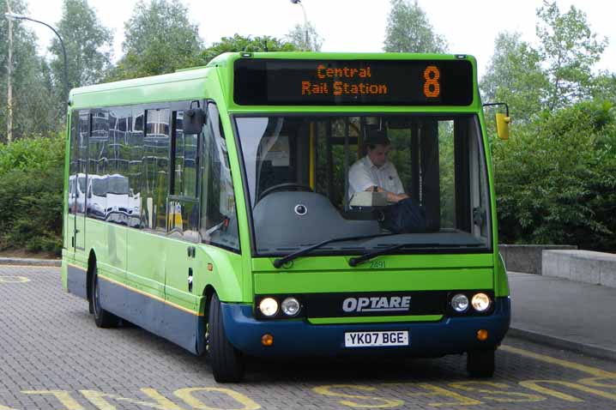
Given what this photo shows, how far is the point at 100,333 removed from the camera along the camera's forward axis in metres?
14.3

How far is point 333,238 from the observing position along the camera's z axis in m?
9.99

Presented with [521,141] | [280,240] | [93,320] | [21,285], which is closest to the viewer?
[280,240]

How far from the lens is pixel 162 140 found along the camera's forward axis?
12.4 meters

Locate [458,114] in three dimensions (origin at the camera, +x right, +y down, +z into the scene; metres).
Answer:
(1.18, -0.71, 10.52)

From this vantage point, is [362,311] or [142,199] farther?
[142,199]

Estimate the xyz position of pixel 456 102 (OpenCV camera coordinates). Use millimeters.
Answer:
(1168, -805, 10516)

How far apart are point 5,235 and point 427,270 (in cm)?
1989

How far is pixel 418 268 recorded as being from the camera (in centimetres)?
1012

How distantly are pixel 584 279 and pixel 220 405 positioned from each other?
39.1 ft

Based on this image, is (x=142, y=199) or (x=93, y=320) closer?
(x=142, y=199)

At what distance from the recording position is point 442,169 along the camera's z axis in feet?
34.6

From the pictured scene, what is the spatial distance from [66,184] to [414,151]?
780 centimetres

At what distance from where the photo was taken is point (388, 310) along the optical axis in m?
10.1

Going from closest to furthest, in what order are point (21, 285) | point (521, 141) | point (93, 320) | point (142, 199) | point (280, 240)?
point (280, 240) → point (142, 199) → point (93, 320) → point (21, 285) → point (521, 141)

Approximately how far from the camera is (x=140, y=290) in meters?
13.0

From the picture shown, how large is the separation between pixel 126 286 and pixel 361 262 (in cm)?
431

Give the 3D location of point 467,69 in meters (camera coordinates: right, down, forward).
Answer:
(1.25, -1.07, 10.50)

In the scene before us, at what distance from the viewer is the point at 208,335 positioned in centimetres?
1064

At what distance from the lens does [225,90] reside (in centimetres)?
1020

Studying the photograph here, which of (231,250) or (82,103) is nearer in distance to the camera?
(231,250)

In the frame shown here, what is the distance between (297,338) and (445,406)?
1.30 m

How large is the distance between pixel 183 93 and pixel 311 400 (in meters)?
3.43
